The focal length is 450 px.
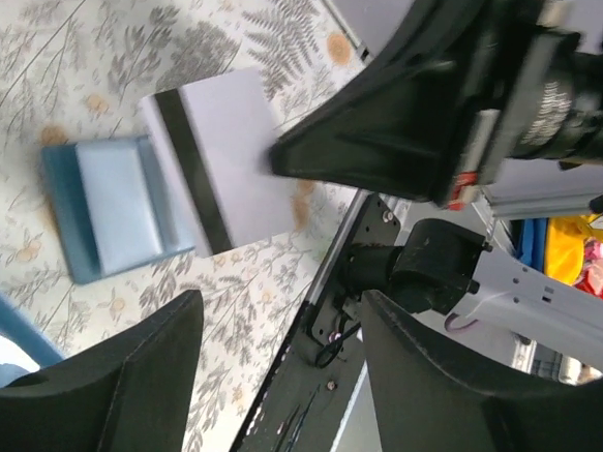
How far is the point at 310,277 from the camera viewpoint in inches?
19.37

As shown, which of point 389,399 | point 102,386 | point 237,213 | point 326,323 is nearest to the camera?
point 102,386

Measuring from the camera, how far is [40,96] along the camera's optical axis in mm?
319

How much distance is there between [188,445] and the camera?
1.245 ft

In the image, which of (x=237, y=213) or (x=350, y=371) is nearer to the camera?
(x=237, y=213)

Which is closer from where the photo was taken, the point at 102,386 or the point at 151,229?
the point at 102,386

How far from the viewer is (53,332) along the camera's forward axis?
1.031ft

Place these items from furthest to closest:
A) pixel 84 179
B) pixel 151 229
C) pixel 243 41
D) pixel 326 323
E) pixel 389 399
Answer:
1. pixel 326 323
2. pixel 243 41
3. pixel 151 229
4. pixel 84 179
5. pixel 389 399

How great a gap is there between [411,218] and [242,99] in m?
0.458

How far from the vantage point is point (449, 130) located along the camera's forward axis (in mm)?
206

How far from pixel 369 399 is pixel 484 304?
0.699 feet

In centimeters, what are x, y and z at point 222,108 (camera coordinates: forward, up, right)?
(19.8, 5.2, -3.5)

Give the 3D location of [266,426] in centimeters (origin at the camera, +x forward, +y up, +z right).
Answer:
(43.5, -19.9, -3.5)

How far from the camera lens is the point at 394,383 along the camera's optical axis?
0.332 feet

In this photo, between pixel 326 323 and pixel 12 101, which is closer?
pixel 12 101

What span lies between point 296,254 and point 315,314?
6.9 centimetres

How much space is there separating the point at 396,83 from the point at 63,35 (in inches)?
10.71

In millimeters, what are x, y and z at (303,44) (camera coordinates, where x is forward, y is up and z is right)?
(506, 204, 2)

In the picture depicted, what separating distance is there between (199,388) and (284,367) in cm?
9.8

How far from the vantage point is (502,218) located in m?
0.801

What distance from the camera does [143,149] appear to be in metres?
0.363

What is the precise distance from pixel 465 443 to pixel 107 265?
0.303 m

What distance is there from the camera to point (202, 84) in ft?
0.633
